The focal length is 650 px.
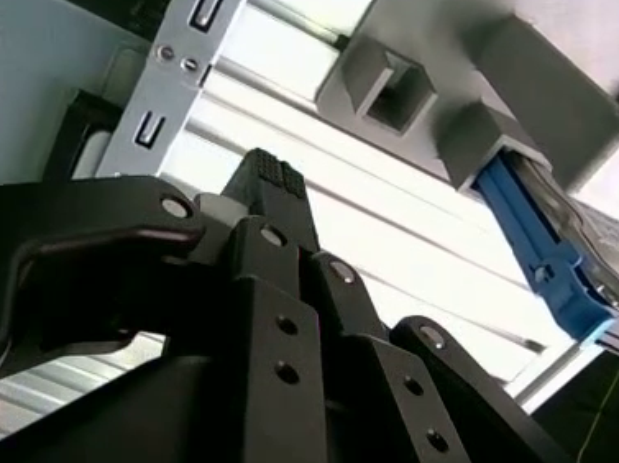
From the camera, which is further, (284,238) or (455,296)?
(455,296)

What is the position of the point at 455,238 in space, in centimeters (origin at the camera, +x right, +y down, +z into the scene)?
(8.9, 0.5, 41.9)

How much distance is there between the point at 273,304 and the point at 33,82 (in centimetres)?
12.8

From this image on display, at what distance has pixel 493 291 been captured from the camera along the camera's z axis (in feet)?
1.46

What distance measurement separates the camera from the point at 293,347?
9.0 centimetres

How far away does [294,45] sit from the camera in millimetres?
344

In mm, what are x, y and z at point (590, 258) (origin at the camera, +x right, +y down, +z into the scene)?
(108, 11, 267)

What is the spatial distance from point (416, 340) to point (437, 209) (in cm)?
29.3

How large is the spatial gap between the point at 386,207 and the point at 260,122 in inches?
3.74

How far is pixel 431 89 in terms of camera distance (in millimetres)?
319

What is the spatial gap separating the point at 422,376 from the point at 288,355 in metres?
0.03

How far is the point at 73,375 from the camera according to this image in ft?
1.49

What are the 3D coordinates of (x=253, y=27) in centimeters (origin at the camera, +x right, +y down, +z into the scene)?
(-2.9, -10.6, 33.7)

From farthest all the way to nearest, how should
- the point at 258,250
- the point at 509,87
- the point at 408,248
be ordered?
the point at 408,248 → the point at 509,87 → the point at 258,250

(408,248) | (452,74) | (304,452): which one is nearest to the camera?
(304,452)

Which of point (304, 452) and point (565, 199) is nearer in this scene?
point (304, 452)

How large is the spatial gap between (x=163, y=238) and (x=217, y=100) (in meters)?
0.27

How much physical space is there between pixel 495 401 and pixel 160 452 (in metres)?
0.06

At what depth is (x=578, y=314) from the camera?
0.809ft

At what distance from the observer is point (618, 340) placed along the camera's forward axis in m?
0.26

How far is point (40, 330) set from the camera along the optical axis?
0.307 ft

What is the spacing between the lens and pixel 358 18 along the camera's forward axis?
33.9cm

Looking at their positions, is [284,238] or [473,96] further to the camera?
[473,96]
